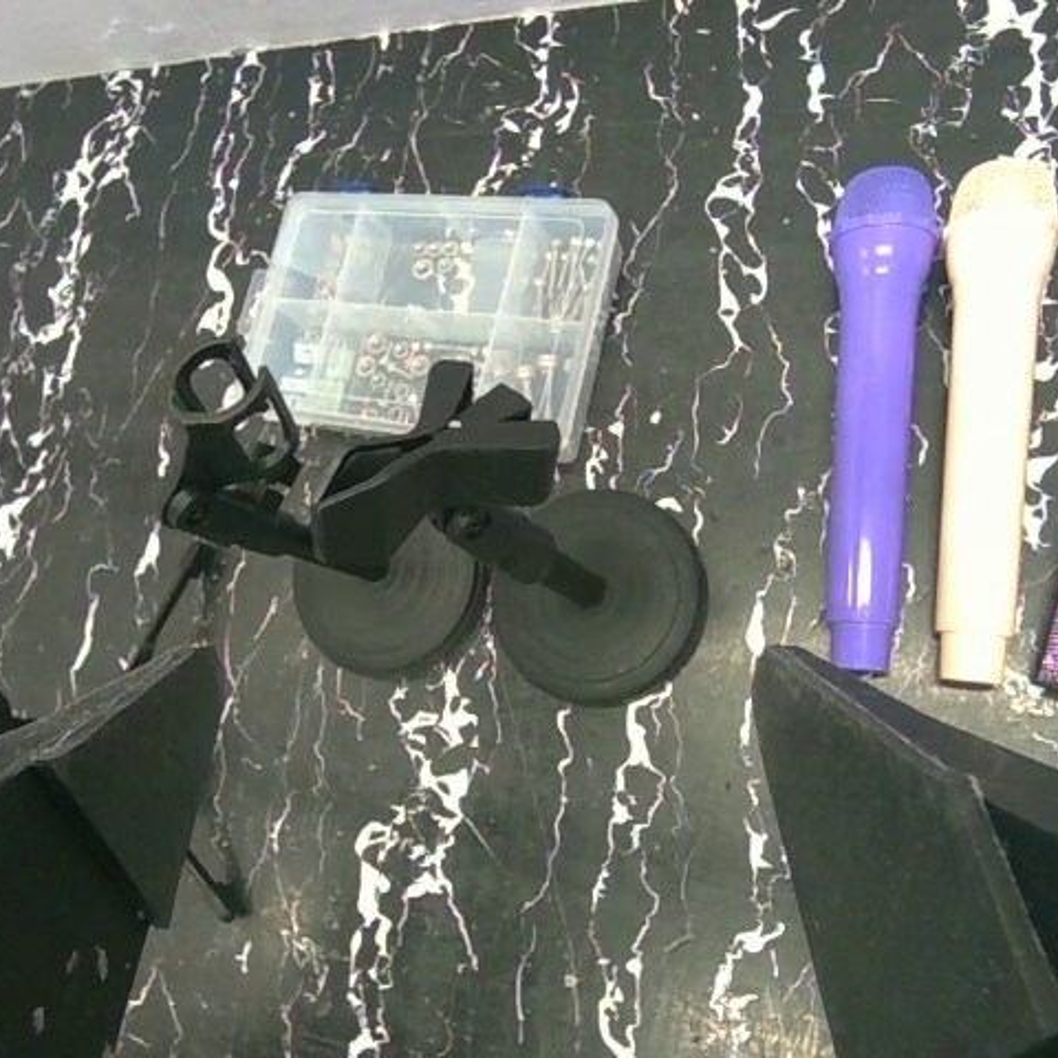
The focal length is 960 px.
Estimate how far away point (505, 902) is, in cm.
47.2
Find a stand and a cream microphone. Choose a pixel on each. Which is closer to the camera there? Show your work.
Stand: at (375, 519), depth ≈ 27.3 cm
Cream microphone: at (1006, 230), depth ≈ 41.3 cm
Compare the depths: 27.3 < 41.3
Answer: stand
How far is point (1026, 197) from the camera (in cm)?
41.3
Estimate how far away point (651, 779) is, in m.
0.460
